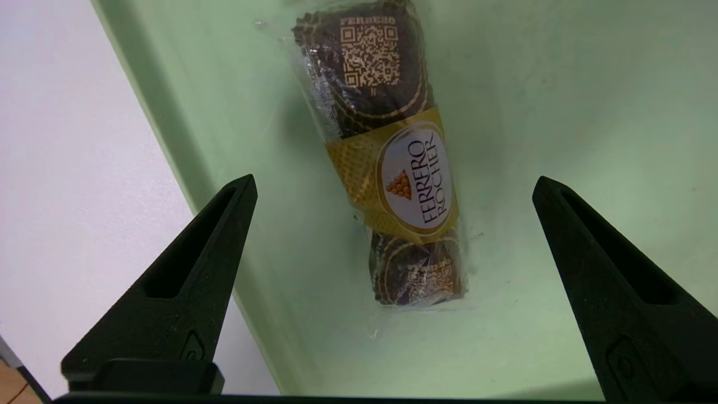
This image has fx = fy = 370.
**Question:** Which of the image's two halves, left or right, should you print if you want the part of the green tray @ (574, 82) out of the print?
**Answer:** left

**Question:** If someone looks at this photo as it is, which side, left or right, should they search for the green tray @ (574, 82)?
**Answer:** right

